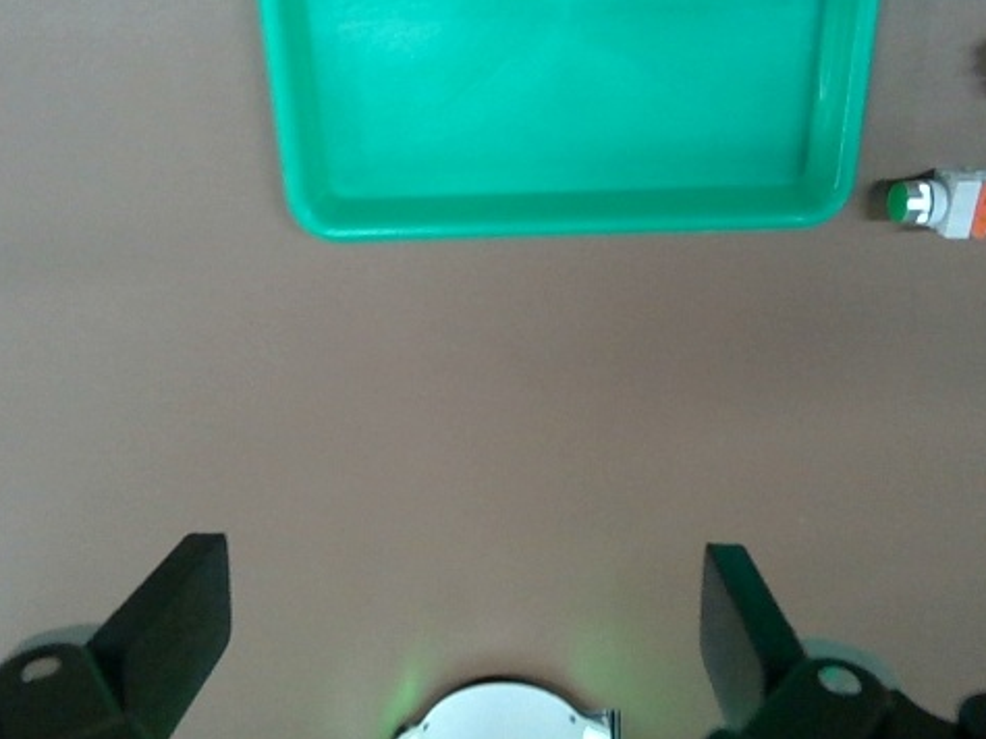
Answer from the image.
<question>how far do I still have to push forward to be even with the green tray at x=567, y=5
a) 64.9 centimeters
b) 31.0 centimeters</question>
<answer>b</answer>
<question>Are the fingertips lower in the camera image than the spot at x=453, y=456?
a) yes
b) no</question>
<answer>a</answer>
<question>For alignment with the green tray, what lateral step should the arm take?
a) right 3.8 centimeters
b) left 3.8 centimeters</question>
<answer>a</answer>
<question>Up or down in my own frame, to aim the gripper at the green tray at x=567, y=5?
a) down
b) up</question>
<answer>b</answer>
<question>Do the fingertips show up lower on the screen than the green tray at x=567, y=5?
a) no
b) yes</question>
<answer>b</answer>
